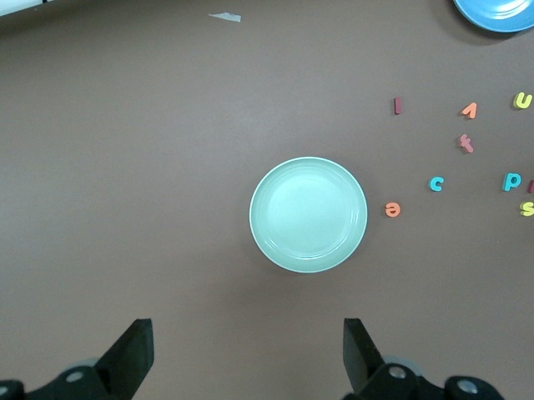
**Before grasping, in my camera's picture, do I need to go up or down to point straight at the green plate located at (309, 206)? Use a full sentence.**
Seen from the hand camera, aiming at the green plate calls for a shift up.

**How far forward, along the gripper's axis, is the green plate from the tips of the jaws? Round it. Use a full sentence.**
The axial distance from the jaws to the green plate is 0.40 m.

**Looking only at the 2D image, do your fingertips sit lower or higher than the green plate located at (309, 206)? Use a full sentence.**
The fingertips are lower in the 2D image.

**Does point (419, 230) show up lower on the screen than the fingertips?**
Nope.

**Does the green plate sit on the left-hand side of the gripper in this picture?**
Nope.

